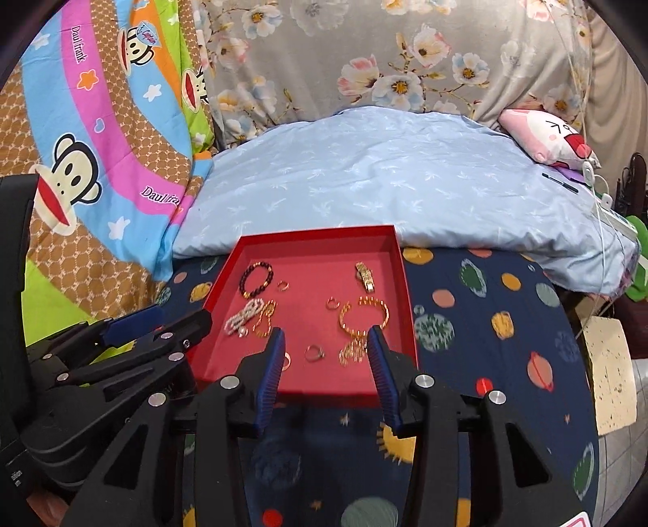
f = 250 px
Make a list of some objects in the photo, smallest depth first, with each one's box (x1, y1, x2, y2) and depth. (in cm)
ring: [305, 345, 325, 362]; 27.1 cm
gold bangle: [339, 296, 389, 338]; 31.2 cm
red tray: [189, 226, 416, 406]; 37.4 cm
light blue blanket: [173, 107, 638, 295]; 47.7 cm

